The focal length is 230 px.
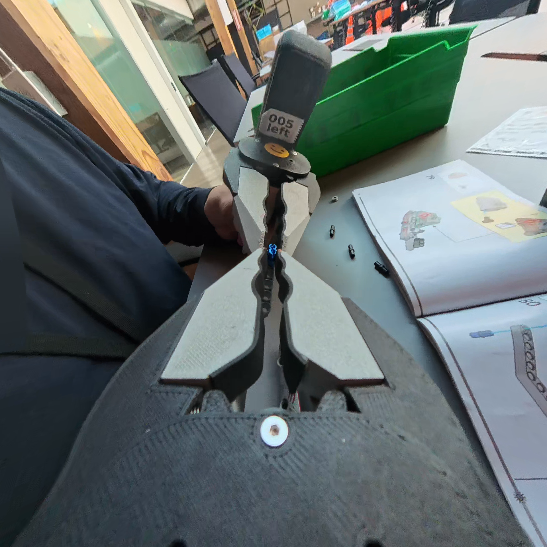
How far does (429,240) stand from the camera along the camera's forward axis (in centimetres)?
20.2

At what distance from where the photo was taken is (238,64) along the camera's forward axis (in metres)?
2.32

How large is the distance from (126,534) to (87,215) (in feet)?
0.94

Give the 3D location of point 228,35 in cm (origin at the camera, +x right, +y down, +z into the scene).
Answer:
(-71.6, -376.8, 363.7)

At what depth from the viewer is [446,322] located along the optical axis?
0.15 meters

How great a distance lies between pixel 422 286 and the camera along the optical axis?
0.17m

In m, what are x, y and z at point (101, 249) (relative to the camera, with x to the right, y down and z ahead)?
(-0.180, -0.025, 0.240)

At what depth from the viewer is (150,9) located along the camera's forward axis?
4206 mm

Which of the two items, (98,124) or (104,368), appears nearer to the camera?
(104,368)

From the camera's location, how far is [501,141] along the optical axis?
0.892 ft

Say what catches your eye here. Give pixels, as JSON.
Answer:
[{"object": "grey holed beam", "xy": [267, 287]}]

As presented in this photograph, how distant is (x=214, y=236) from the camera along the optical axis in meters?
0.33

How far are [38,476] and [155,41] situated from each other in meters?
6.25

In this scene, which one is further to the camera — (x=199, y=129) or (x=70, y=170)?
(x=199, y=129)

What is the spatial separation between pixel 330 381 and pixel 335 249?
0.678 feet

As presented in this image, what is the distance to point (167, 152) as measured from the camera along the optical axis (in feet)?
13.82

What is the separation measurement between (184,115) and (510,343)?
5543mm

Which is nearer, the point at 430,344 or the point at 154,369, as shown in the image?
the point at 154,369
